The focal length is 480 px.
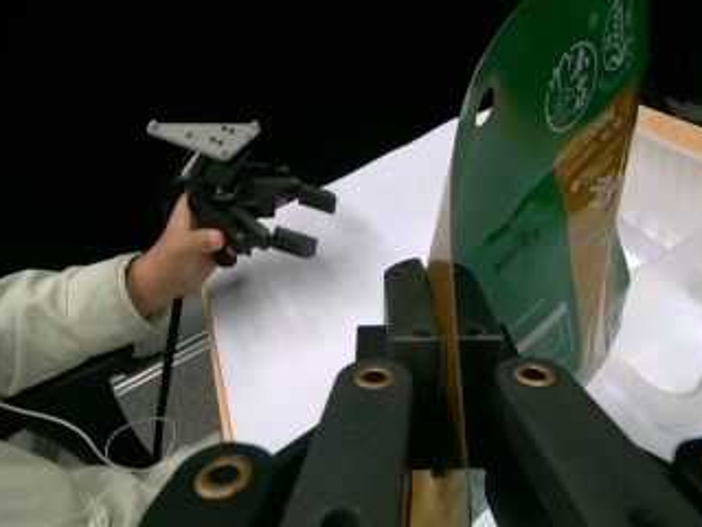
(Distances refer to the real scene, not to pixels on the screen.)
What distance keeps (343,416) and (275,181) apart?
1.440ft

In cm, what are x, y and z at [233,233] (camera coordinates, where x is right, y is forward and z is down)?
(-10.3, 42.9, -2.6)

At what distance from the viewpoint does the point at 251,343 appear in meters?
0.487

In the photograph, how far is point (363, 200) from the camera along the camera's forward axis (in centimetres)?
59.8

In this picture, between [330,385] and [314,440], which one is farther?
[330,385]

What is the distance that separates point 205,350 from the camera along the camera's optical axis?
1.517 m

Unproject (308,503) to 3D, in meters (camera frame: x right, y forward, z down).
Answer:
(-0.004, 0.049, 0.025)

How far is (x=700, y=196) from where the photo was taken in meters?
0.337

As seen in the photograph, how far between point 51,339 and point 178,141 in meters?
0.248

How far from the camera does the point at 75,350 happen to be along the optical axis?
49.9cm

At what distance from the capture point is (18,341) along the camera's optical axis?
485mm

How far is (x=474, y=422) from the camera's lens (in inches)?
3.02

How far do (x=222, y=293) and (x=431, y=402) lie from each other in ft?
1.674

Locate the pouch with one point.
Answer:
[551, 185]

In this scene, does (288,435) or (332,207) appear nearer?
(288,435)

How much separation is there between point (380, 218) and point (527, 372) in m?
0.495

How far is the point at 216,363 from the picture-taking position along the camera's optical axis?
0.488 meters
